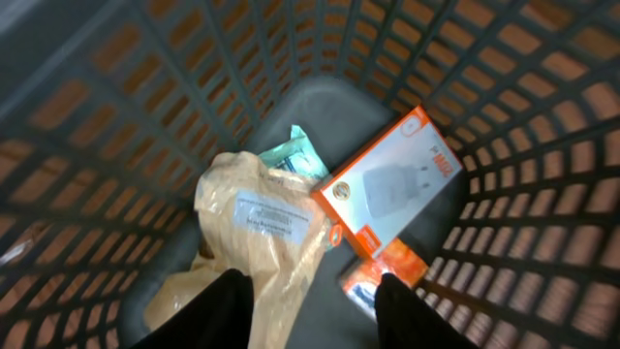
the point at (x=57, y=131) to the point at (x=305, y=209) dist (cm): 18.6
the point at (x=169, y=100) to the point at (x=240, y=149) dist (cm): 13.3
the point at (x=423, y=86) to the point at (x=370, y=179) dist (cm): 10.1
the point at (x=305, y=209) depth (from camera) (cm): 28.5
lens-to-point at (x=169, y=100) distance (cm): 19.9
